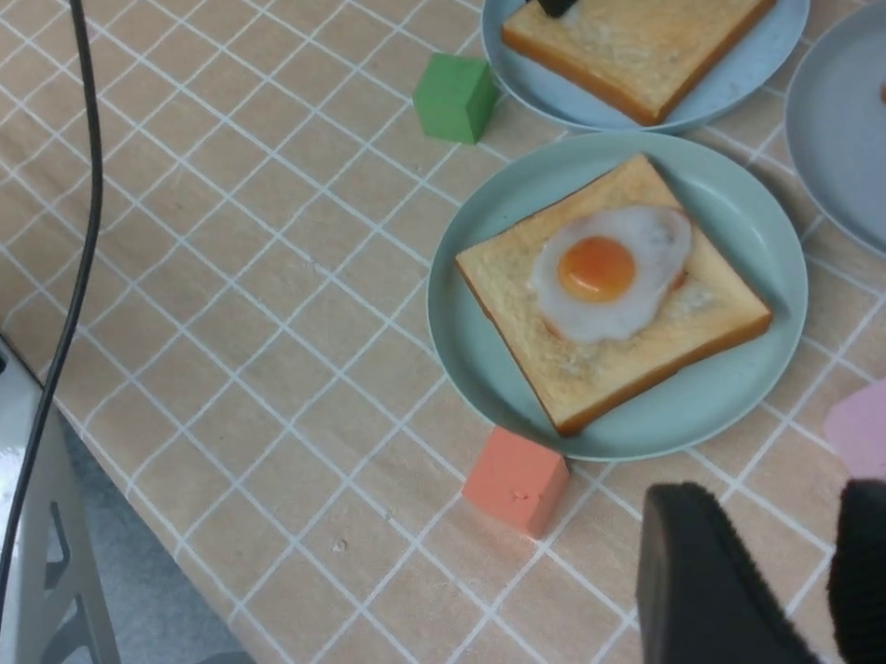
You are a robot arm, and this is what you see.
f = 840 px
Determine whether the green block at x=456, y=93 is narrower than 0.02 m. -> No
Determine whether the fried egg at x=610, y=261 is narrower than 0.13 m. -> Yes
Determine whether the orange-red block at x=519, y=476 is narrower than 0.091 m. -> Yes
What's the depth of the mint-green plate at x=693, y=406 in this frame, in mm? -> 406
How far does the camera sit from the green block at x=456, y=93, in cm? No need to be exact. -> 48
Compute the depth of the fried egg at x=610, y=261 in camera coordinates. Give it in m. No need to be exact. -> 0.42
